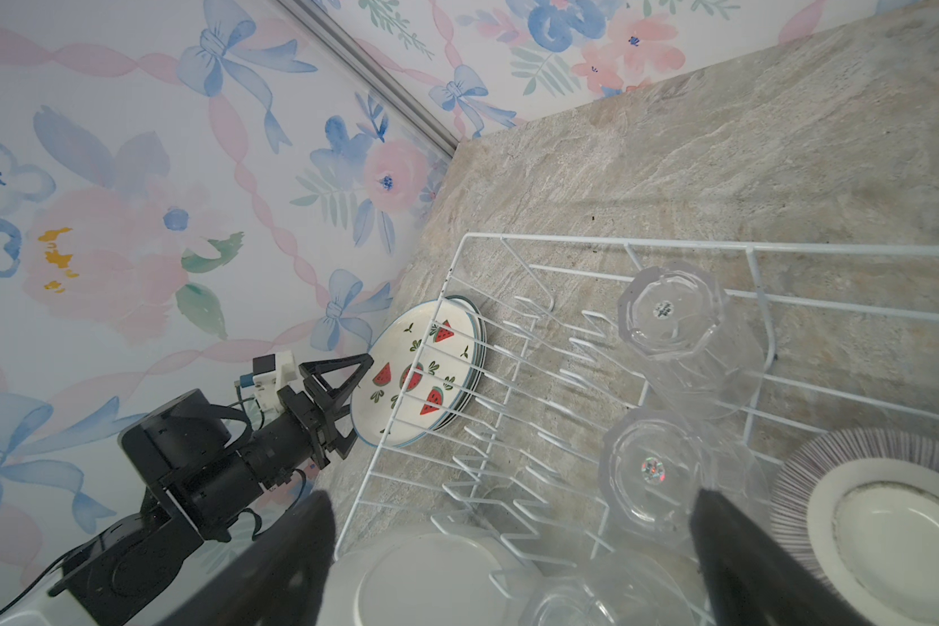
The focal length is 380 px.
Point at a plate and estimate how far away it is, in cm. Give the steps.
Pixel: (438, 381)
Endpoints: (358, 434), (479, 313)
Size in the image = √((479 − 358)² + (434 − 313)²) = 171 px
Actual size ≈ 23.5 cm
Distance from the camera = focal length × actual size / size in the image = 380 × 23.5 / 171 = 52.2 cm
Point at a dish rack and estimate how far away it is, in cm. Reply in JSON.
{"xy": [898, 340], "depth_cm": 25.1}
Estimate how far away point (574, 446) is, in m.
0.371
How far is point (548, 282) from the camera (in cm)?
47.9
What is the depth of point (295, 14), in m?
0.610
